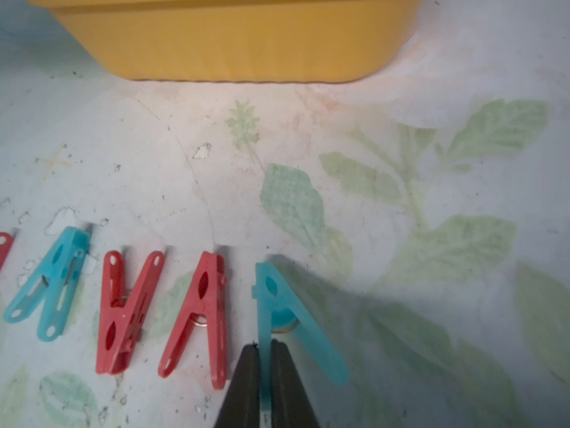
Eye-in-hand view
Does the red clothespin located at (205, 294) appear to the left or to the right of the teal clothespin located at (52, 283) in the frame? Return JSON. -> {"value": "right"}
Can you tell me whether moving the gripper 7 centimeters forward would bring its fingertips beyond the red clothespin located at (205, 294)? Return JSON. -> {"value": true}
